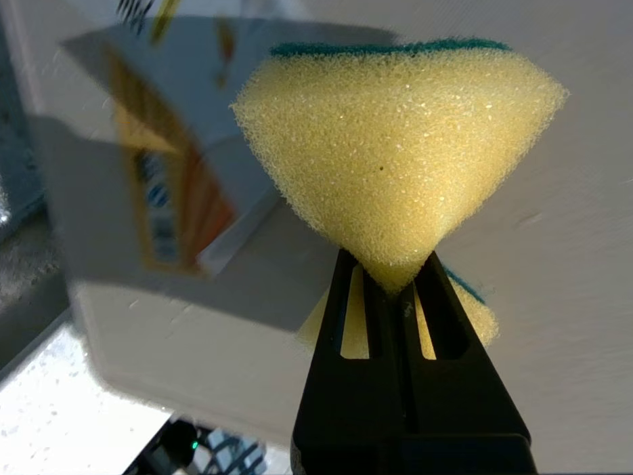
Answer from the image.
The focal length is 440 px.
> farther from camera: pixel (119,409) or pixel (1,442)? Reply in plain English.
I think pixel (119,409).
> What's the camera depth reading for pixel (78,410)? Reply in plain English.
About 26.8 cm from the camera.
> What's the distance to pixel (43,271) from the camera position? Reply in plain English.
Roughly 28.8 cm.
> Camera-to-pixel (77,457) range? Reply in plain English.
Close to 27.1 cm.
